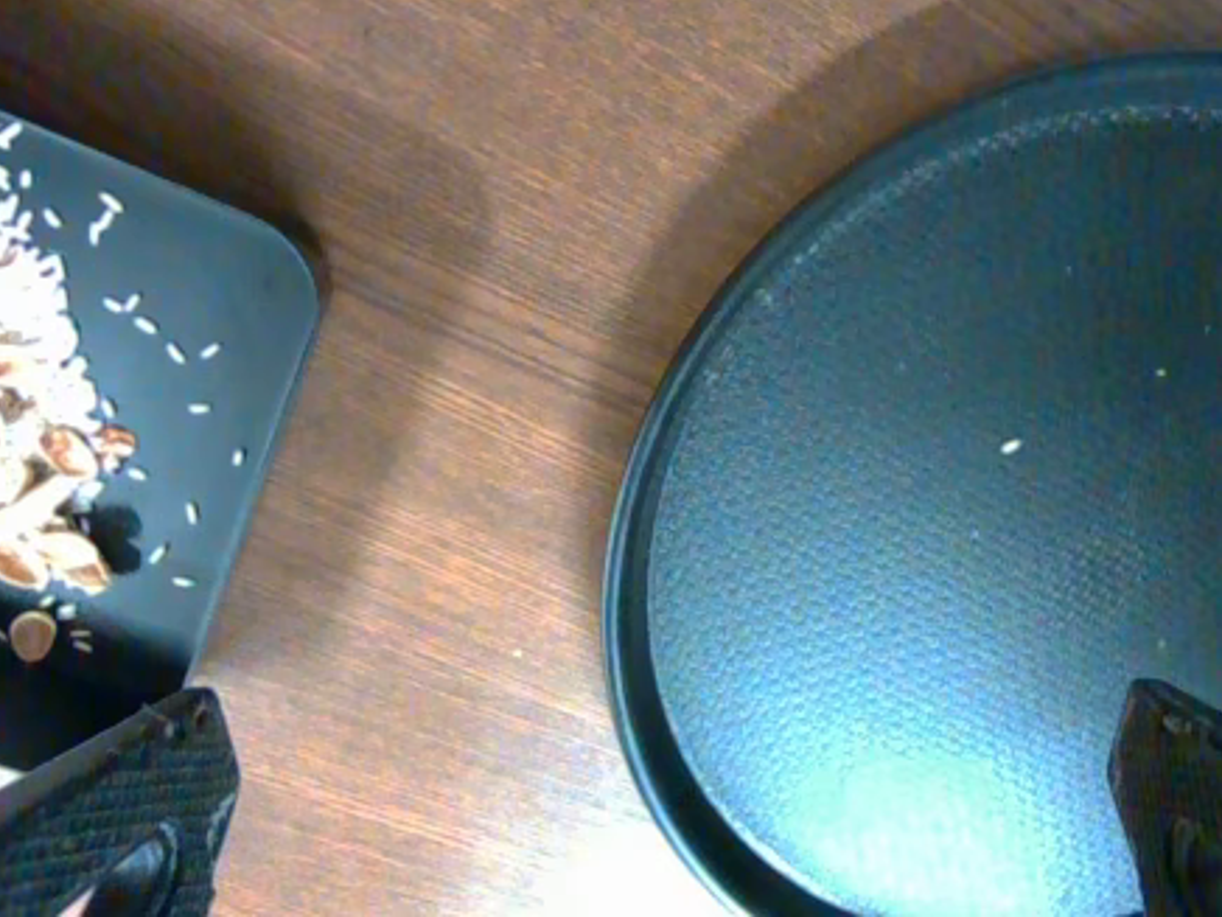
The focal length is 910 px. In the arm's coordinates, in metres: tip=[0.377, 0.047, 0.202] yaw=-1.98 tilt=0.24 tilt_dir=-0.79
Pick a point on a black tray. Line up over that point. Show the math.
Black tray: pixel (1100, 379)
Spot straight below the gripper: (622, 366)
Error right in the picture ~ 0.167 m
Error up in the picture ~ -0.006 m
Picture right, in the arm's axes = (cos(yaw), sin(yaw)) = (cos(-1.98), sin(-1.98)) = (-0.398, -0.917)
Picture up, in the arm's axes = (-sin(yaw), cos(yaw)) = (0.917, -0.398)
Move = error right * picture right + error up * picture up = 0.167 * (-0.398, -0.917) + (-0.006) * (0.917, -0.398) = (-0.072, -0.151) m
New position = tip + move = (0.377, 0.047) + (-0.072, -0.151) = (0.305, -0.104) m
Distance to move = sqrt((-0.072)**2 + (-0.151)**2) = 0.167 m
Lined up to begin with (within 0.02 m)? 0.167 >= 0.02, so no
